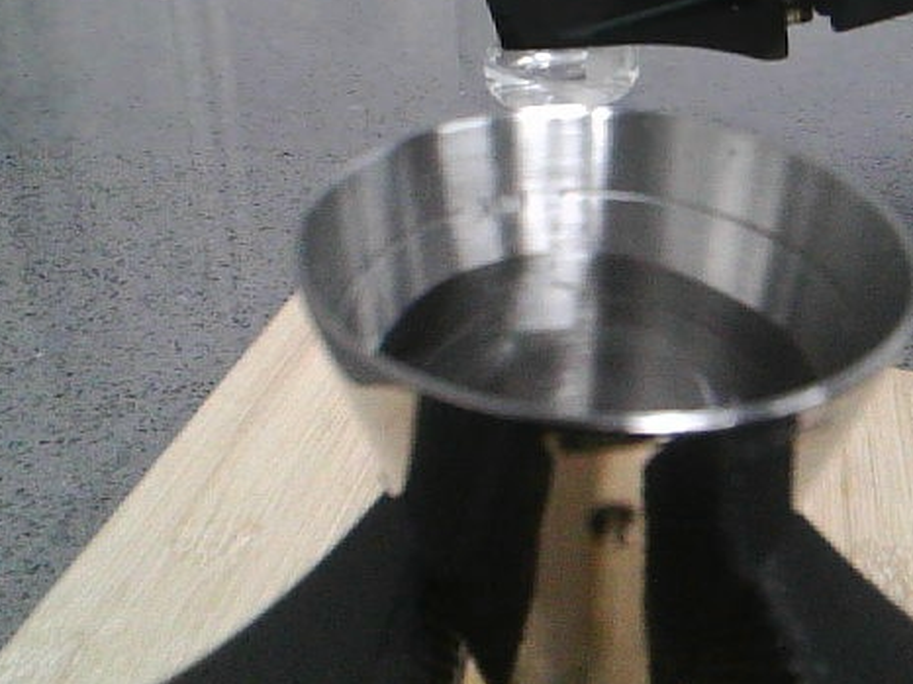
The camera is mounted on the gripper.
the steel jigger at column 612, row 369 from gripper fingertips ... 2.6 cm
